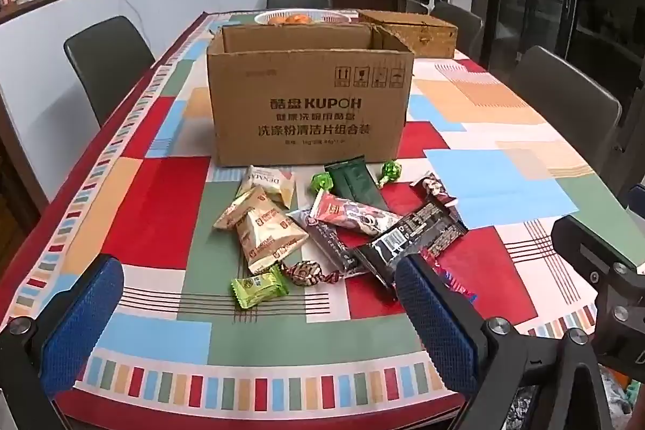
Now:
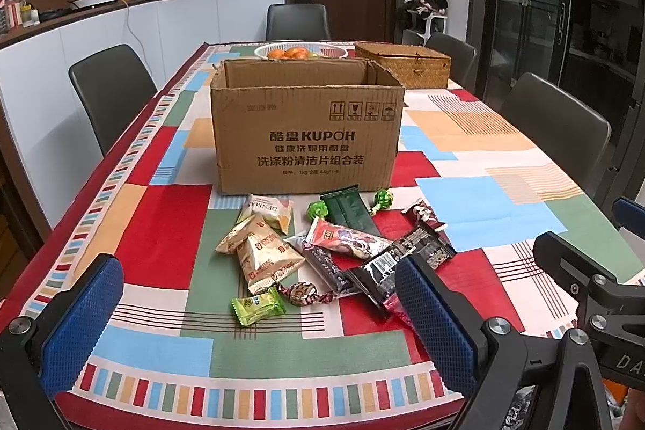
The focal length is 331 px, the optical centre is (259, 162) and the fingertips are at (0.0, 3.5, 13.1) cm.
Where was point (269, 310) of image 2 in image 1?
[270, 291]
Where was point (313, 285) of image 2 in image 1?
[318, 264]
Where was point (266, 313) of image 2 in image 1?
[268, 295]
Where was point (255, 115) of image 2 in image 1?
[254, 81]
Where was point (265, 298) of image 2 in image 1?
[266, 278]
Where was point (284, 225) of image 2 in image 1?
[286, 199]
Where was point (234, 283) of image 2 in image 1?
[233, 262]
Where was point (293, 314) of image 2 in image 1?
[296, 295]
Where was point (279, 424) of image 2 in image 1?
[281, 415]
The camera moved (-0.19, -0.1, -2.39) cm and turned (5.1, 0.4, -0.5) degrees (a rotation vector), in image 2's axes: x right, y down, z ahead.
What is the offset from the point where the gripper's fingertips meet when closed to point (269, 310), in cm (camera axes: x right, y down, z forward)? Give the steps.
In image 1: (270, 291)
Lens distortion: too large to triangulate
Estimated depth ≈ 27.8 cm
Right of the camera ≈ 0.9 cm
Down from the camera ≈ 13.3 cm
Offset = (right, down, depth) - fingertips = (0.9, 13.3, 27.8) - (0.0, 3.5, 13.1) = (0.9, 9.8, 14.7) cm
Between the fingers? no
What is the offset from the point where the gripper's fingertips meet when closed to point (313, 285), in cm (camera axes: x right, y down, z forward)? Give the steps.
In image 1: (318, 264)
Lens distortion: too large to triangulate
Estimated depth ≈ 29.1 cm
Right of the camera ≈ 5.1 cm
Down from the camera ≈ 11.4 cm
Offset = (right, down, depth) - fingertips = (5.1, 11.4, 29.1) - (0.0, 3.5, 13.1) = (5.1, 7.9, 16.0) cm
Between the fingers? no
